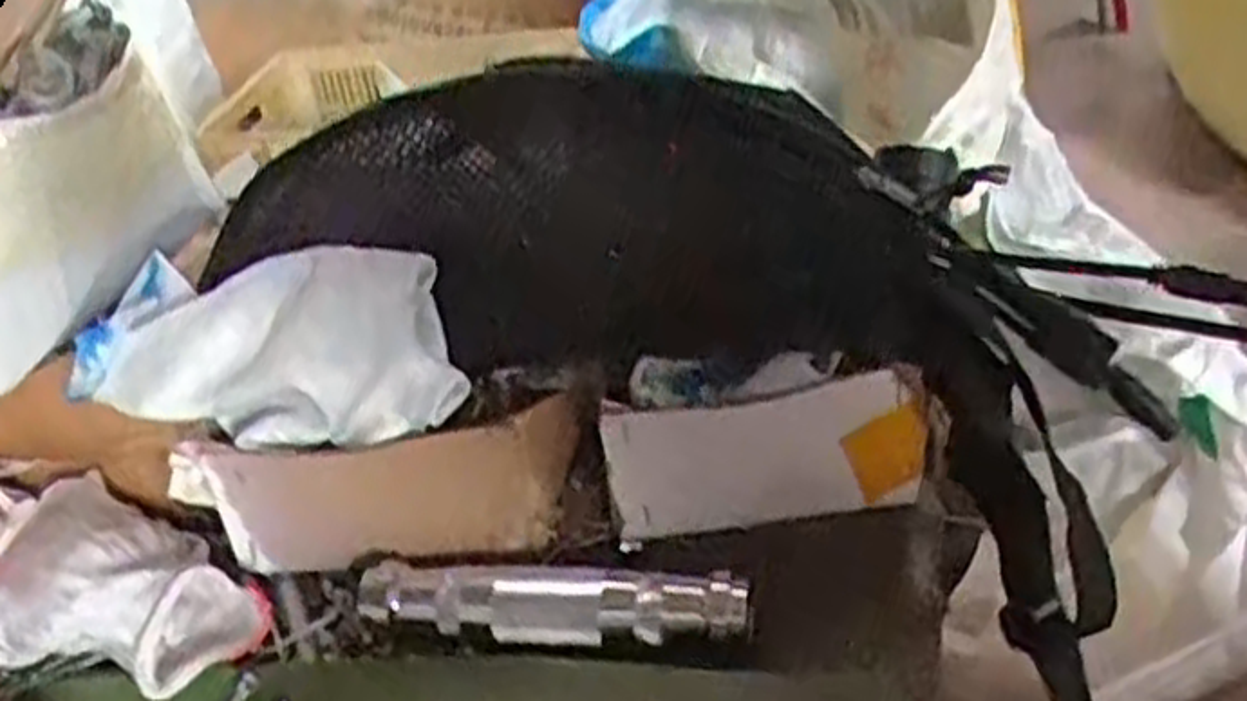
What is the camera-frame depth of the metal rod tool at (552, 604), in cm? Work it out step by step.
Edge pixels: (357, 601), (750, 611)
Physical size parallel to the image plane: about 14.2 cm
Size in pixels = sqrt((750 - 357)^2 + (611 - 601)^2) = 393 px
Focal length: about 1250 px
Depth = focal length * physical size / size in pixels = 1250 * 14.2 / 393 = 45.2 cm
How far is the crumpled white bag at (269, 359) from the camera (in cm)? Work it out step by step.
Edge pixels: (69, 392), (470, 382)
Physical size parallel to the image plane: about 14.8 cm
Size in pixels = sqrt((470 - 69)^2 + (392 - 382)^2) = 401 px
Depth = focal length * physical size / size in pixels = 1250 * 14.8 / 401 = 46.1 cm
